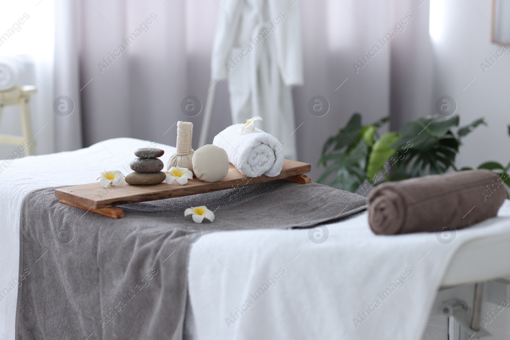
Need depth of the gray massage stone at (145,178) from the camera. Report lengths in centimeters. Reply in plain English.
The depth of the gray massage stone at (145,178) is 178.4 centimeters.
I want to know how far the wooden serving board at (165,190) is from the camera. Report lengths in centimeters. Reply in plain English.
From the viewpoint of this photo, the wooden serving board at (165,190) is 175.5 centimeters away.
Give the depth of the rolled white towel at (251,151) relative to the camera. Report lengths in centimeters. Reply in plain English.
The depth of the rolled white towel at (251,151) is 187.6 centimeters.
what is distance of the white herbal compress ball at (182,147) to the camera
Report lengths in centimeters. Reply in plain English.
From the lens, the white herbal compress ball at (182,147) is about 188.8 centimeters away.
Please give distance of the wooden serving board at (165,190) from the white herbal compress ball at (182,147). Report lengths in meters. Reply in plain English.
A string stretched from the wooden serving board at (165,190) to the white herbal compress ball at (182,147) would measure 0.172 meters.
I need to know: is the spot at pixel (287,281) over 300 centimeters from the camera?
no
